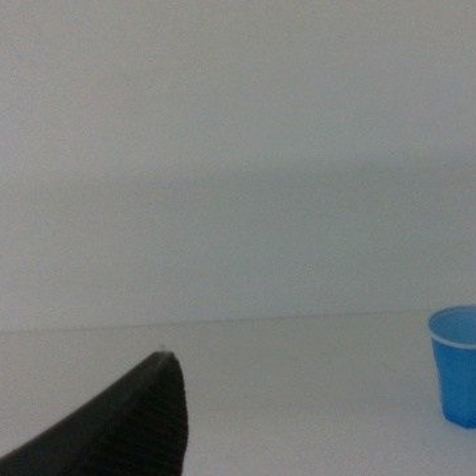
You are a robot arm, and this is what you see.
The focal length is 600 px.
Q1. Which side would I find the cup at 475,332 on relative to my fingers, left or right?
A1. right

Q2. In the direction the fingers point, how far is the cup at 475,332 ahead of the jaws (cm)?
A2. 31.8 cm

